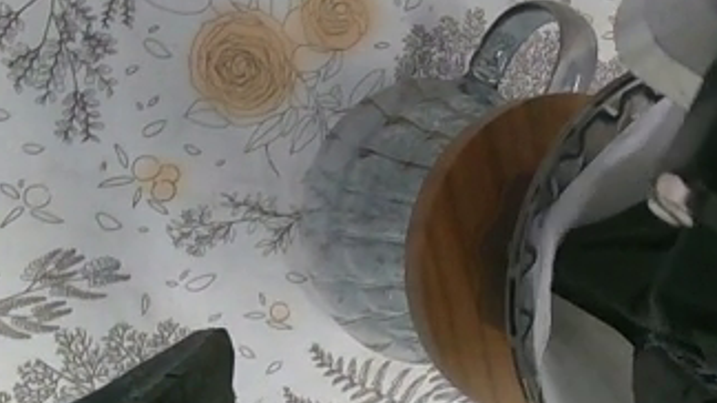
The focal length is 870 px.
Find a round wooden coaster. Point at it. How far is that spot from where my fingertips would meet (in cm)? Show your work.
Where the fingertips would meet: at (428, 348), depth ≈ 14.9 cm
Round wooden coaster: at (476, 182), depth ≈ 23.9 cm
Forward = object depth - fingertip depth = 23.9 - 14.9 = 9.0 cm
Right of the fingertips ≈ 1.2 cm
Down from the fingertips ≈ -3.4 cm
Total distance = sqrt(forward^2 + right^2 + down^2) = sqrt(9.0^2 + 1.2^2 + (-3.4)^2) = 9.7 cm
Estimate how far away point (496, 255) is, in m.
0.240
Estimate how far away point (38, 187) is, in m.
0.289
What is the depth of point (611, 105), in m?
0.189
